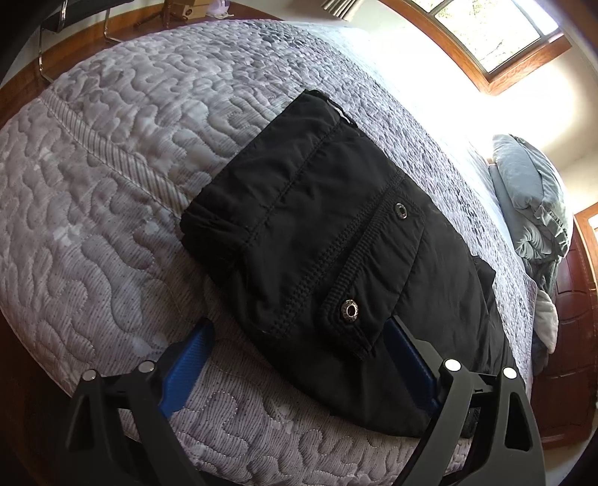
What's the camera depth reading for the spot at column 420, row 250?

5.8 in

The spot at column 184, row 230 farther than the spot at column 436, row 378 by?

1.4 in

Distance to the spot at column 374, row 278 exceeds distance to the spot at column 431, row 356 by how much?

1.8 in

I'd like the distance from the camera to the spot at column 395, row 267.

5.2 in

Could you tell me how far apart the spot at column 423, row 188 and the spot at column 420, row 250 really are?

8.3 in

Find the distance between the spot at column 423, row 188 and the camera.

11.9 in

